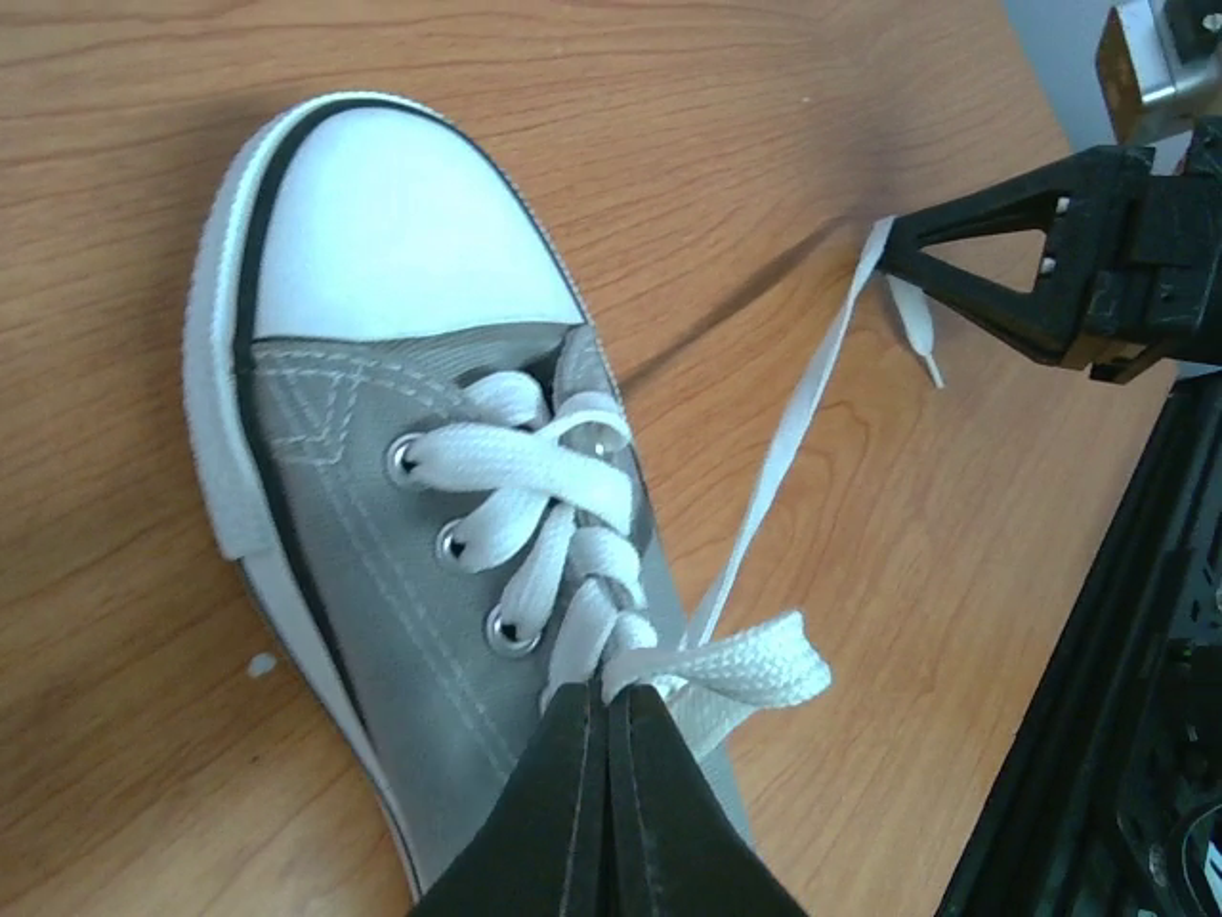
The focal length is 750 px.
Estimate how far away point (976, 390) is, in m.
0.33
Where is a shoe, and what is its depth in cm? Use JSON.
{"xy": [426, 497], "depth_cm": 12.3}
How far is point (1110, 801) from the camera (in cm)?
29.7
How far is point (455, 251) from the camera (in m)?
0.14
